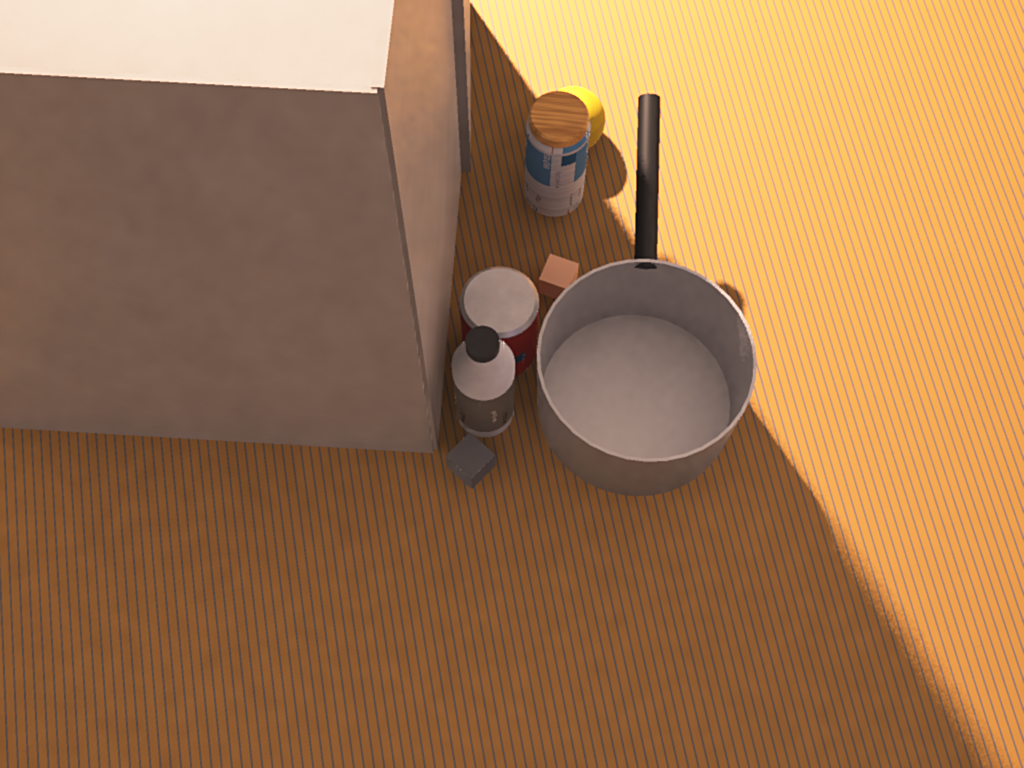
The z-distance from the camera to the bottle near (484,382) is 1.1 m.
In this image, the depth of the jar near (556,153) is roughly 1.2 m.
The spot at (703,280) has a depth from the camera of 1.2 m.
The camera sees the spot at (547,289) at a depth of 1.3 m.
The distance from the camera to the pot near (643,359) comes out to 1.3 m.
Ranking the block near (470,460) and the spot at (426,202) by depth, the farther comes out as the block near (470,460).
Along the camera's viewing axis, the spot at (560,690) is 1.2 m out.
